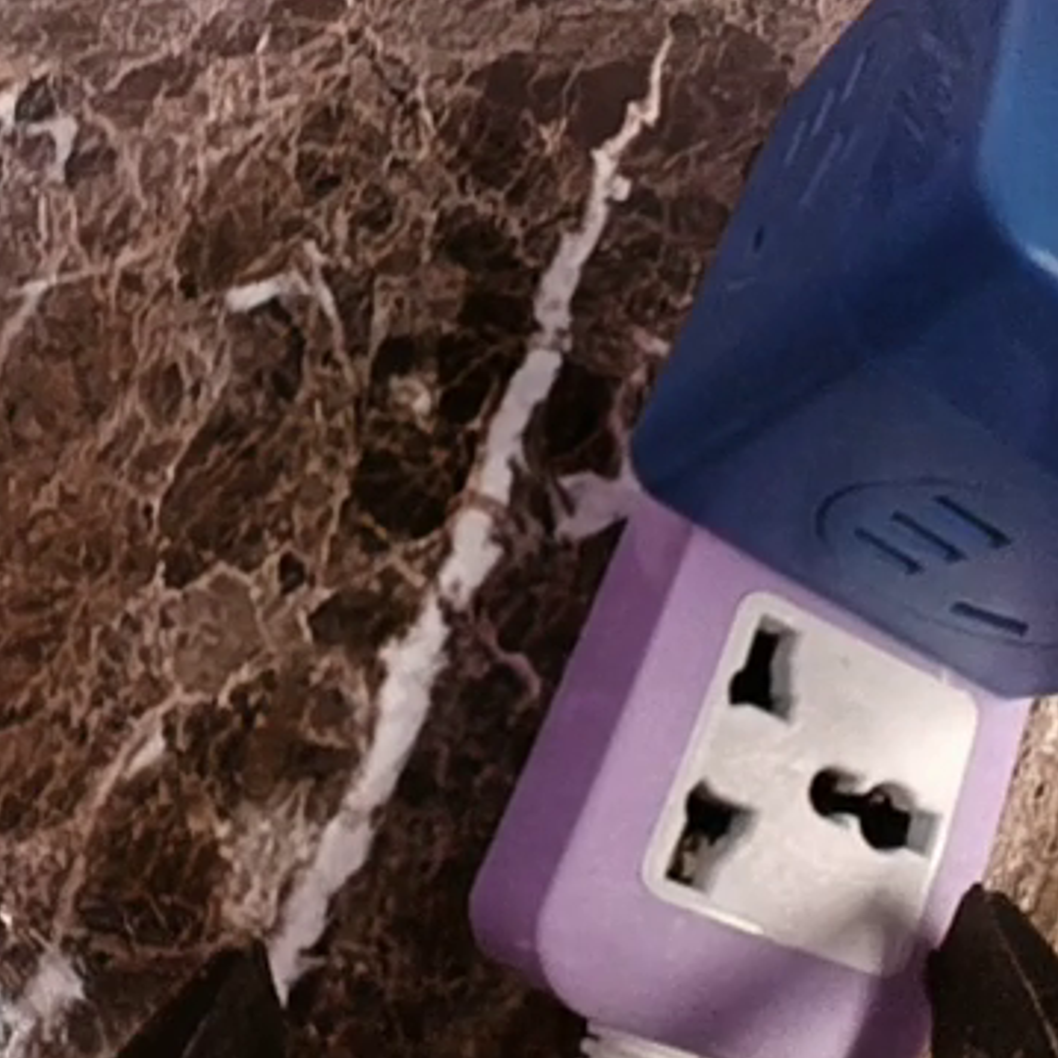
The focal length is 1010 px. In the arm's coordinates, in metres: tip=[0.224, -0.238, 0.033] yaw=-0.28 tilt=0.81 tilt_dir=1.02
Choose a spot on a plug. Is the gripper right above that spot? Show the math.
Plug: at (744, 838)
Spot straight below the gripper: (550, 996)
Offset right in the picture ≈ 0.018 m
Offset up in the picture ≈ 0.016 m
Picture right, in the arm's axes = (cos(yaw), sin(yaw)) = (cos(-0.28), sin(-0.28)) = (0.961, -0.276)
Picture up, in the arm's axes = (-sin(yaw), cos(yaw)) = (0.276, 0.961)
Move = offset right × picture right + offset up × picture up = 0.018 × (0.961, -0.276) + 0.016 × (0.276, 0.961) = (0.022, 0.010) m
Target = tip + move = (0.224, -0.238) + (0.022, 0.010) = (0.246, -0.228) m
Distance to move = √(0.022² + 0.010²) = 0.024 m
Lined up (within 0.02 m)? 0.024 ≥ 0.02, so no
